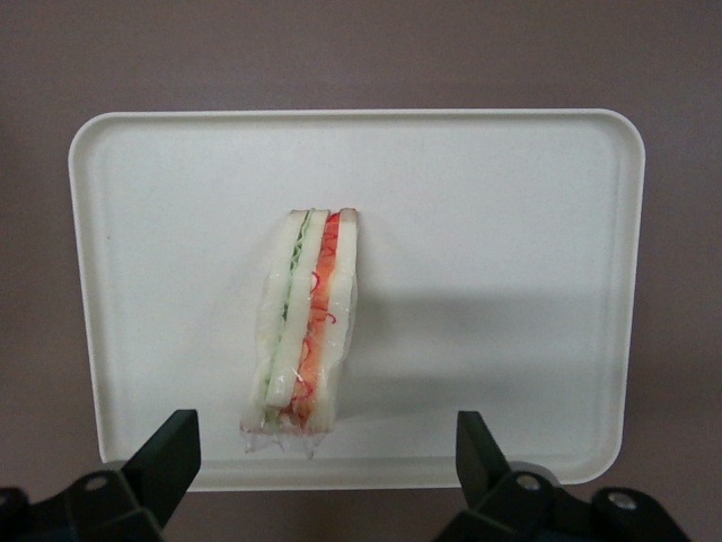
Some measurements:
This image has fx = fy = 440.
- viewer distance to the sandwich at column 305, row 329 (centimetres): 23.7
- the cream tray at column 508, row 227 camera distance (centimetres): 30.0
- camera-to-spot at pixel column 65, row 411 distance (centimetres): 31.9
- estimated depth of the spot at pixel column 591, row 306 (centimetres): 30.8
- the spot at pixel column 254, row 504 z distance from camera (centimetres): 33.2
